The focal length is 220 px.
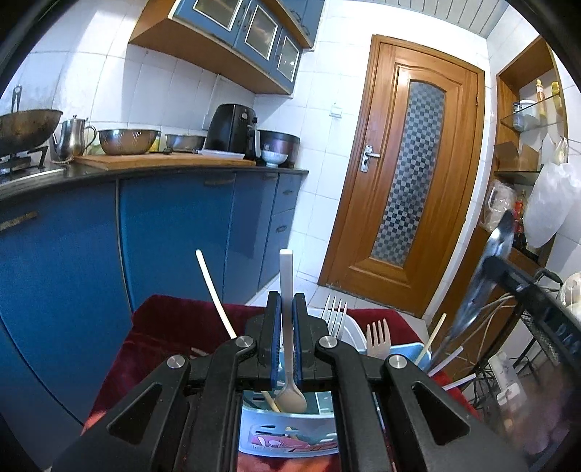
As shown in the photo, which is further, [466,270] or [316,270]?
[316,270]

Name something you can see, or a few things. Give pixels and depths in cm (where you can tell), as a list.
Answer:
- wooden door [407,174]: 124.5 cm
- wire rack [537,327]
- beige plastic spoon [286,327]
- blue-and-white utensil caddy [291,432]: 12.7 cm

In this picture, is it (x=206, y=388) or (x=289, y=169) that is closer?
(x=206, y=388)

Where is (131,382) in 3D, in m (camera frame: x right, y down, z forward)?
(-0.211, 0.187, 0.197)

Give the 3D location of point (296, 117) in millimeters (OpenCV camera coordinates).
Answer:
(51, -874, 1393)

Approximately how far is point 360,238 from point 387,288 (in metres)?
0.424

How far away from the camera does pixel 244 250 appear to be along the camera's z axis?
1.051 m

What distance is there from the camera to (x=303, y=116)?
1378mm

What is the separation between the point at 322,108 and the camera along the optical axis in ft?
4.307

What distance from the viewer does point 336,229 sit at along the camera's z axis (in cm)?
151.2

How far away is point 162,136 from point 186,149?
0.165m

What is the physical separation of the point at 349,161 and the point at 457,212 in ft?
2.649

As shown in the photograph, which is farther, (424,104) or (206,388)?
(424,104)

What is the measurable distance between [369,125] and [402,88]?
385 mm

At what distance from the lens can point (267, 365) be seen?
7.0cm

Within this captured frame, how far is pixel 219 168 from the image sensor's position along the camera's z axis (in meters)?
0.672

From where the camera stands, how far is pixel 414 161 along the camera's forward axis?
3.955ft

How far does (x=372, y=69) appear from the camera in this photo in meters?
1.096
